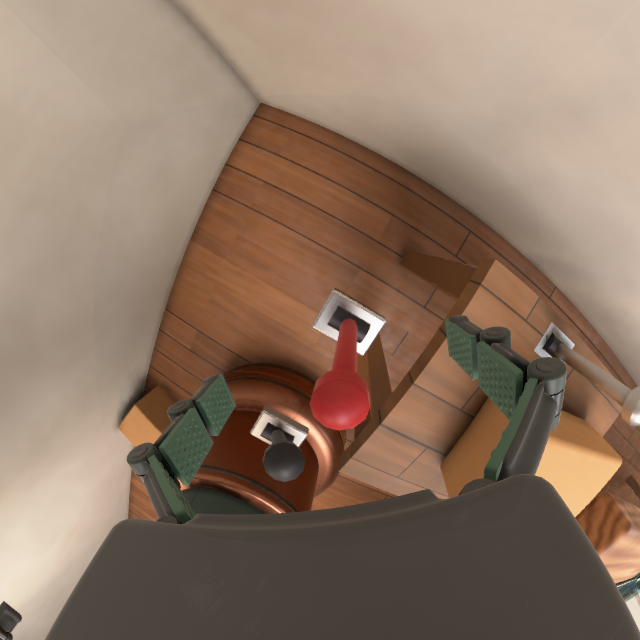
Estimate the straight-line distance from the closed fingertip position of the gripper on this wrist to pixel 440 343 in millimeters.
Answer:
152

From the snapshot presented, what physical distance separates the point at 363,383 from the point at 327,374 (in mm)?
19

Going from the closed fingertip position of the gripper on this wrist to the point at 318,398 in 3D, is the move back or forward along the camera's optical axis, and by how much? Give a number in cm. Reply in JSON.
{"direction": "back", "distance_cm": 3.5}

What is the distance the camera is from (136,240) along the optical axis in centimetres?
59.8

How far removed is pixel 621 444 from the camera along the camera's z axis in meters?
0.849

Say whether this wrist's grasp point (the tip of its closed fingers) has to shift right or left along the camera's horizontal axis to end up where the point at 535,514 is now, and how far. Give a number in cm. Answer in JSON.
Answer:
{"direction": "right", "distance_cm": 2.2}

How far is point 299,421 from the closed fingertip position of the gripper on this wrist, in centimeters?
63.7

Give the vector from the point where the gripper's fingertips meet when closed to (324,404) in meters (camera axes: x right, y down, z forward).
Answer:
(-0.006, 0.011, -0.039)

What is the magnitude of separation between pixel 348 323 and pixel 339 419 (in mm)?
131

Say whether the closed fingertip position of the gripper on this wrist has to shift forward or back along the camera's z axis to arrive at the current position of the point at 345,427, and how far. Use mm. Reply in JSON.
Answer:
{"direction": "back", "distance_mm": 38}

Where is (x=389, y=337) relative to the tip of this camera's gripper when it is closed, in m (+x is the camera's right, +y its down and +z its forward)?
(0.203, 0.026, 0.692)

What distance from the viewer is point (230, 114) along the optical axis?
2.052 feet

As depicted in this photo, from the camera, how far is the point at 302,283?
84.8 cm

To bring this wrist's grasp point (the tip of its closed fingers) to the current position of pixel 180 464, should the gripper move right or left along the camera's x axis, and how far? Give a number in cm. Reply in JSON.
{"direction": "left", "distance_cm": 7.1}

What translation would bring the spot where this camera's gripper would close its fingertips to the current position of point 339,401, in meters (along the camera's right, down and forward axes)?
(0.000, 0.009, -0.041)

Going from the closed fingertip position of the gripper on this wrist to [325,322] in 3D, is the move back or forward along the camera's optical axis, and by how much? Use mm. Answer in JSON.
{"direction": "forward", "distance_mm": 107}

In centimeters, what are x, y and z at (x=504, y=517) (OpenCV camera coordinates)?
(2.7, 2.8, 2.9)

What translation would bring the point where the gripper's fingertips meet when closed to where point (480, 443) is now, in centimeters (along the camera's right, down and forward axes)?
(15.7, 9.9, 7.9)

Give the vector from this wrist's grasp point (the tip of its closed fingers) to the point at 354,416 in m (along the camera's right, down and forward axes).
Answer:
(0.008, 0.017, -0.040)
